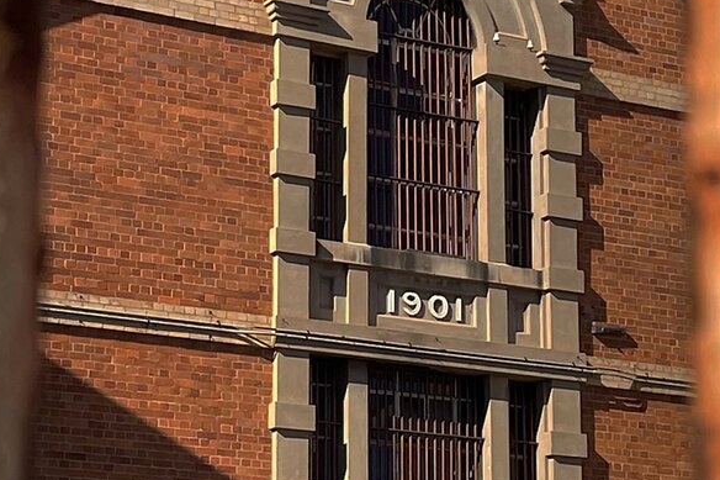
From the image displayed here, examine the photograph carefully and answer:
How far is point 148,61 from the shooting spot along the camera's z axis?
3052 centimetres

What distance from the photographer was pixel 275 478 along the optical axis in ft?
98.1

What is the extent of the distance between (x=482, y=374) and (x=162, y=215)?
13.1ft

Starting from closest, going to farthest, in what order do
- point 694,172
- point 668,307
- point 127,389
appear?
point 694,172
point 127,389
point 668,307

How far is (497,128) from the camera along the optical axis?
33.3 metres

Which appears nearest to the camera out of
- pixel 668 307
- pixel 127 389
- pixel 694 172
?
pixel 694 172

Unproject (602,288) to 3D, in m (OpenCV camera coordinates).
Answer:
(2.39, 0.47, 33.84)

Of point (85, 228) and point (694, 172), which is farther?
point (85, 228)

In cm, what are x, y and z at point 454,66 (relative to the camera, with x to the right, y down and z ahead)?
(91, -168, 3329)

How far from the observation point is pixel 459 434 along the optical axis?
31997 millimetres

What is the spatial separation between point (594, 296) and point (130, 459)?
21.6 ft

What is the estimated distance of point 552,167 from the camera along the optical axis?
3367cm

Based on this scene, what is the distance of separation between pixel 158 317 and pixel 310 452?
1.99m

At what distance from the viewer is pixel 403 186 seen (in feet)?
106

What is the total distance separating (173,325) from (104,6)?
9.71 feet

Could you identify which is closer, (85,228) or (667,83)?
(85,228)

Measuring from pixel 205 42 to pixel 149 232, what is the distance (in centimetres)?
210

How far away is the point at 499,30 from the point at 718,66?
89.2 feet

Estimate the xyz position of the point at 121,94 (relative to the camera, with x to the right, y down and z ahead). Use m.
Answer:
(-2.10, -1.28, 30.22)

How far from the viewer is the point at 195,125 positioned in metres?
30.6

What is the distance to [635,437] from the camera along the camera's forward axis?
33.6 meters

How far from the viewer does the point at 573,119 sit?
34184 mm
